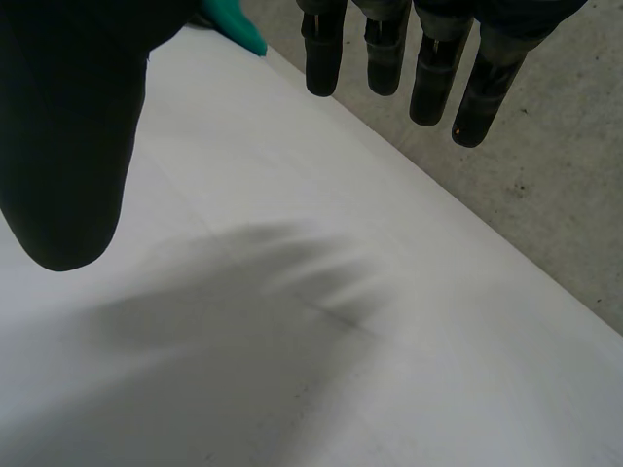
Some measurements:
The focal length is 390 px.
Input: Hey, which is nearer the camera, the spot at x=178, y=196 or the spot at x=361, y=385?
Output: the spot at x=361, y=385
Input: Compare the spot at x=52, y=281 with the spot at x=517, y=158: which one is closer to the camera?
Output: the spot at x=52, y=281
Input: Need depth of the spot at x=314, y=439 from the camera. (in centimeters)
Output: 14.1 centimetres
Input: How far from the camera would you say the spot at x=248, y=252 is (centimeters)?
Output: 20.9 centimetres
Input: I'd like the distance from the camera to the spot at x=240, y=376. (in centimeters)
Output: 14.5 centimetres
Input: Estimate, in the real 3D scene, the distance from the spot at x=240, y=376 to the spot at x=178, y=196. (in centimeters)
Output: 11.2 centimetres
